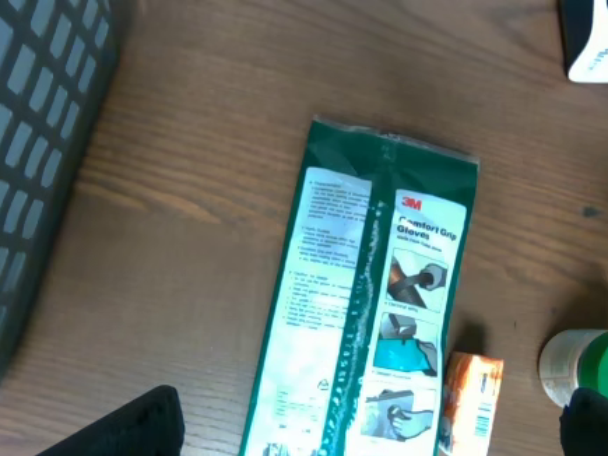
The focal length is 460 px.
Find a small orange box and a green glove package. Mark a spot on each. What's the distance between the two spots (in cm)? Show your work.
Small orange box: pixel (473, 382), depth ≈ 32.1 cm
Green glove package: pixel (340, 438), depth ≈ 31.1 cm
Gap in the image plane ≈ 10.0 cm
Depth gap = 32.1 - 31.1 = 1.0 cm
Distance = √(gap in the image plane² + depth gap²) = √(10.0² + 1.0²) = 10.0 cm
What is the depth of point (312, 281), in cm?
32.3
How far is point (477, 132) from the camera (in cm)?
40.9
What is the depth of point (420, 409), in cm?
32.0
